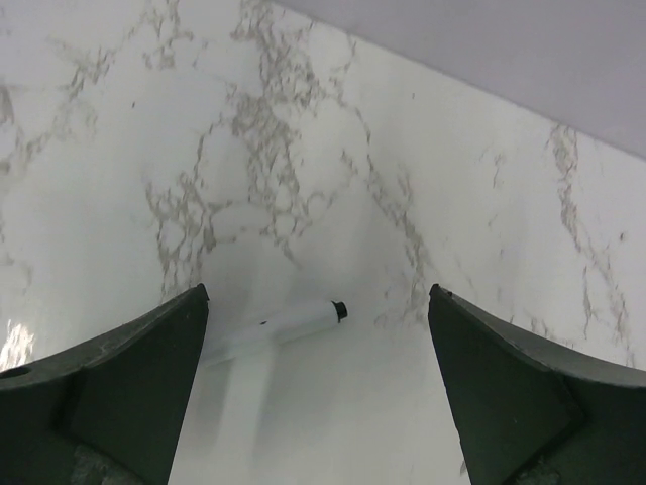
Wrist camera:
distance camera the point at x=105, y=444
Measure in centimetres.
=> 8.0 centimetres
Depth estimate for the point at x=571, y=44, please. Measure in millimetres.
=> 162 millimetres
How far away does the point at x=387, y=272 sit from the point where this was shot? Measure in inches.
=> 7.0 inches
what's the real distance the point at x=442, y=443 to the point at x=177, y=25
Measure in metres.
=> 0.214 metres
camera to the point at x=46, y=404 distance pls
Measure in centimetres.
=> 6.4 centimetres
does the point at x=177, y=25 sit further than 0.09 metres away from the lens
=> yes
